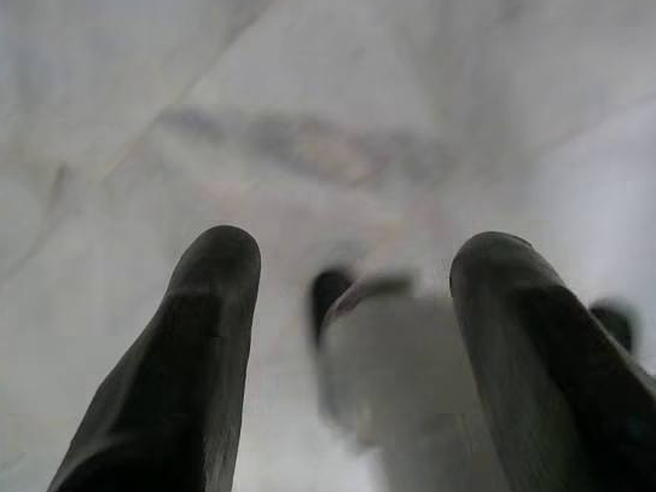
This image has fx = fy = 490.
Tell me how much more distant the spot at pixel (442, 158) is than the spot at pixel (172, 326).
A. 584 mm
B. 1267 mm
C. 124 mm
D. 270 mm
A.
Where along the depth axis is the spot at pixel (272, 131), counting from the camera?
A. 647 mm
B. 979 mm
A.
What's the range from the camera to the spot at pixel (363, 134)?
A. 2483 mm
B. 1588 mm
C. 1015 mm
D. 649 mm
D.
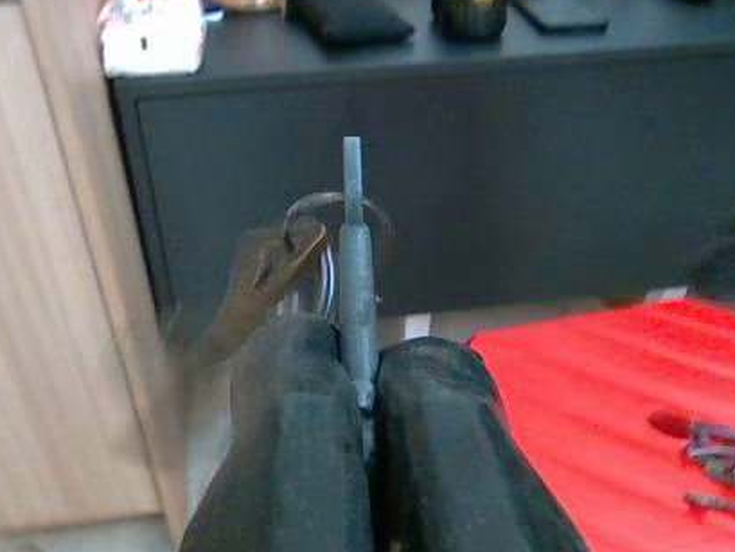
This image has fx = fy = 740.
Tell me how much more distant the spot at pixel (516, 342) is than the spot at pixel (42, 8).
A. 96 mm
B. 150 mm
A.
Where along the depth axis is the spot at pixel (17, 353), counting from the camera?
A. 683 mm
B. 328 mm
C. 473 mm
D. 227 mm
A.
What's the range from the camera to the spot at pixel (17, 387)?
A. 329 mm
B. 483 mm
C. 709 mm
C.
